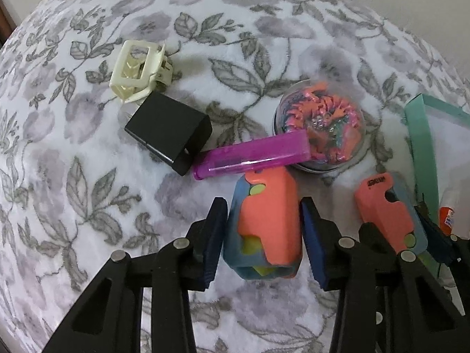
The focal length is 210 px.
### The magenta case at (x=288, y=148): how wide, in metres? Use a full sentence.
The breadth of the magenta case at (x=288, y=148) is about 0.018 metres.

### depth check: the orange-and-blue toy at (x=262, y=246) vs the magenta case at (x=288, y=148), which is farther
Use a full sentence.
Between the orange-and-blue toy at (x=262, y=246) and the magenta case at (x=288, y=148), the greater distance from the camera belongs to the magenta case.

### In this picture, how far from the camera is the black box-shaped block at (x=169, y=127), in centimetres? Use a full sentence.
From where the picture was taken, the black box-shaped block at (x=169, y=127) is about 13.0 centimetres away.

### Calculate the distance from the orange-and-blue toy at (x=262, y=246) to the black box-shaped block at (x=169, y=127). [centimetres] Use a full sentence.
The direct distance between the orange-and-blue toy at (x=262, y=246) and the black box-shaped block at (x=169, y=127) works out to 9.1 centimetres.

